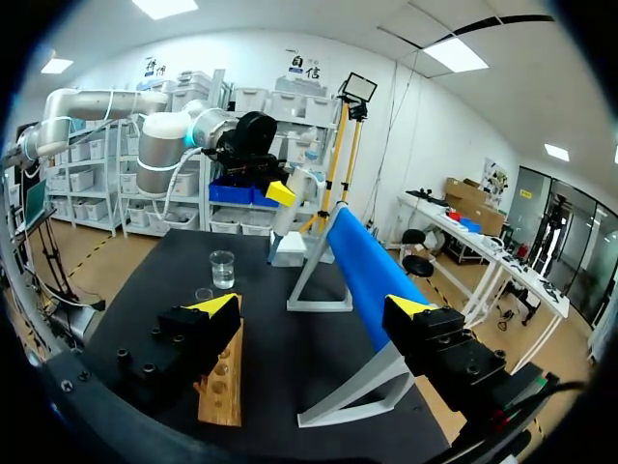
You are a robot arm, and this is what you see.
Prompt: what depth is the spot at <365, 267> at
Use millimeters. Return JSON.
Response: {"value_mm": 233}

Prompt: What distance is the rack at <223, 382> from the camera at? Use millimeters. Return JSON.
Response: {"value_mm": 190}

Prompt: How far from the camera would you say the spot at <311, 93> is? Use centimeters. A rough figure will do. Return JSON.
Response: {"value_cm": 199}

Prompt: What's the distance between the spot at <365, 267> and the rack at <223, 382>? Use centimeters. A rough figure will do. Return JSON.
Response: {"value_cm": 24}

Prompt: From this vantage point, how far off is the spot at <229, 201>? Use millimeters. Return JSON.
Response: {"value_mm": 1753}

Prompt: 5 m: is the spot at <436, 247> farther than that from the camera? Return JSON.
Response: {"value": false}

